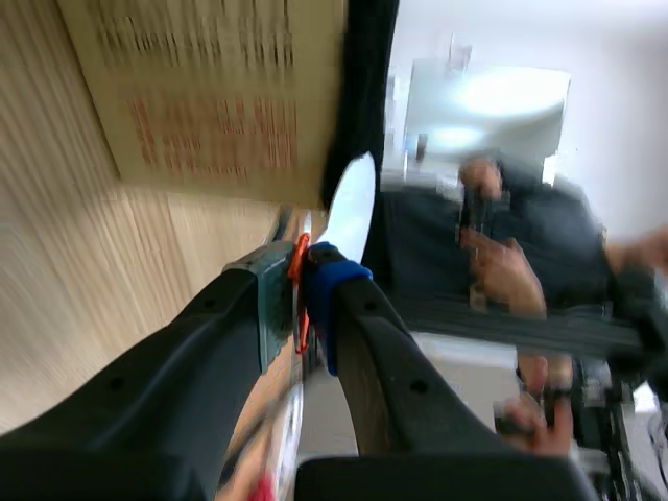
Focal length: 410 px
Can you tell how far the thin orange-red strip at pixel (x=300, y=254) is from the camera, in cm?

11cm

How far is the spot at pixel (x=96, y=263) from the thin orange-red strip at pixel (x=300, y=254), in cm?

13cm

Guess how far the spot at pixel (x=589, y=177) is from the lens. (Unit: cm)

236cm

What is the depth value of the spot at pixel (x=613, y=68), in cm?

226cm

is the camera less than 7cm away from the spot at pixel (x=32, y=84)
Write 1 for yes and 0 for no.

0

